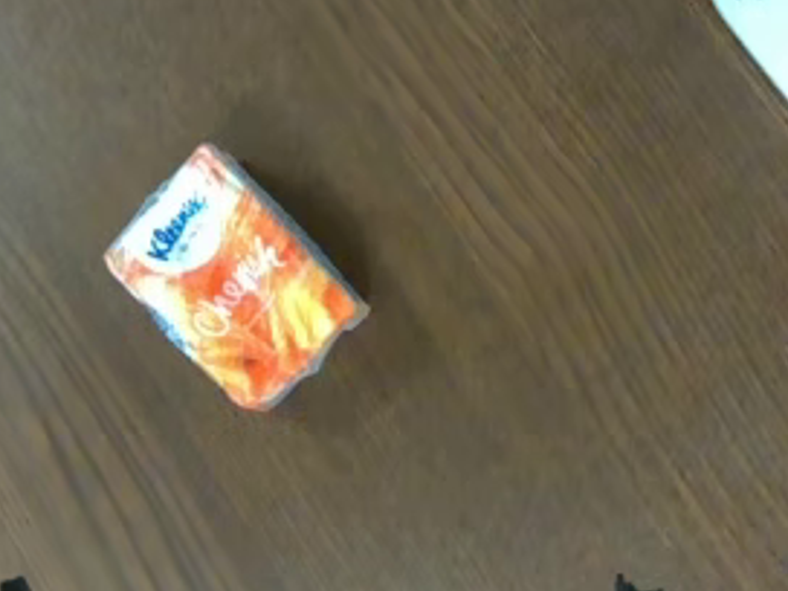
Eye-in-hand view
Query: Planning a pinch grasp on the orange packet: how wide is it, in cm? Number only.
Result: 7.8
Query: Find the depth of the orange packet. I need it in cm. Number only.
Result: 30.2
